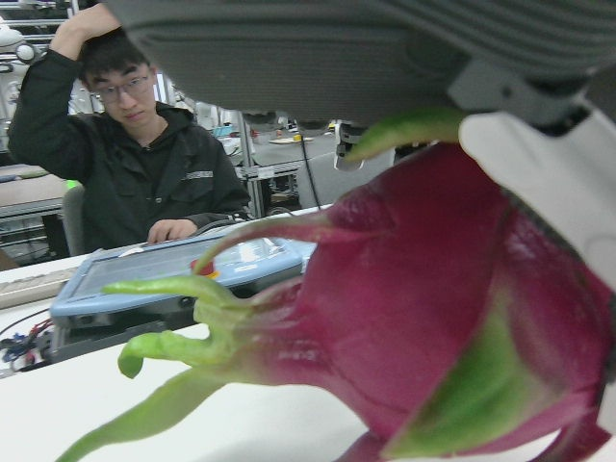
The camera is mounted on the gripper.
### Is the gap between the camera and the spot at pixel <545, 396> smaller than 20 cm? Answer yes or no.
yes

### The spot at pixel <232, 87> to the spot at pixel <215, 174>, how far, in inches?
48.0 in

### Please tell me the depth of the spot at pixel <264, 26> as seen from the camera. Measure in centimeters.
7.3 cm

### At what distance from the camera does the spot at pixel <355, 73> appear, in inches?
3.2 in

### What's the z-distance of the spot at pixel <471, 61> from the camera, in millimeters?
71 mm

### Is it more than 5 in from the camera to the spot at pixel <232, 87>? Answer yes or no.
no

